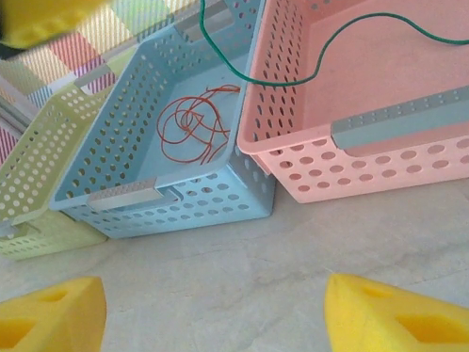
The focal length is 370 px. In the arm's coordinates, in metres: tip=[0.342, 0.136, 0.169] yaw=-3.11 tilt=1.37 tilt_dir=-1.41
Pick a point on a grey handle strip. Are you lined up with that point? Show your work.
Grey handle strip: pixel (466, 104)
Going straight down, the gripper lands: below the image
Error right in the image ~ 0.097 m
Error up in the image ~ 0.100 m
Image right, in the arm's axes = (cos(yaw), sin(yaw)) = (cos(-3.11), sin(-3.11)) = (-1.000, -0.032)
Image up, in the arm's axes = (-sin(yaw), cos(yaw)) = (0.032, -1.000)
Move = error right * image right + error up * image up = 0.097 * (-1.000, -0.032) + 0.100 * (0.032, -1.000) = (-0.094, -0.103) m
Target = tip + move = (0.342, 0.136) + (-0.094, -0.103) = (0.248, 0.033) m
Distance to move = sqrt((-0.094)**2 + (-0.103)**2) = 0.139 m
Lined up (within 0.02 m)? 0.139 >= 0.02, so no
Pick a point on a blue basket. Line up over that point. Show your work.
Blue basket: pixel (158, 195)
Going straight down, the gripper lands: below the image
Error right in the image ~ -0.096 m
Error up in the image ~ 0.145 m
Image right, in the arm's axes = (cos(yaw), sin(yaw)) = (cos(-3.11), sin(-3.11)) = (-1.000, -0.032)
Image up, in the arm's axes = (-sin(yaw), cos(yaw)) = (0.032, -1.000)
Move = error right * image right + error up * image up = -0.096 * (-1.000, -0.032) + 0.145 * (0.032, -1.000) = (0.101, -0.142) m
Target = tip + move = (0.342, 0.136) + (0.101, -0.142) = (0.443, -0.006) m
Distance to move = sqrt(0.101**2 + (-0.142)**2) = 0.174 m
Lined up already (within 0.02 m)? 0.174 >= 0.02, so no
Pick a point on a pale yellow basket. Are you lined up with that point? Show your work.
Pale yellow basket: pixel (11, 221)
Going straight down, the gripper lands: below the image
Error right in the image ~ -0.290 m
Error up in the image ~ 0.200 m
Image right, in the arm's axes = (cos(yaw), sin(yaw)) = (cos(-3.11), sin(-3.11)) = (-1.000, -0.032)
Image up, in the arm's axes = (-sin(yaw), cos(yaw)) = (0.032, -1.000)
Move = error right * image right + error up * image up = -0.290 * (-1.000, -0.032) + 0.200 * (0.032, -1.000) = (0.296, -0.191) m
Target = tip + move = (0.342, 0.136) + (0.296, -0.191) = (0.638, -0.055) m
Distance to move = sqrt(0.296**2 + (-0.191)**2) = 0.352 m
Lined up (within 0.02 m)? 0.352 >= 0.02, so no
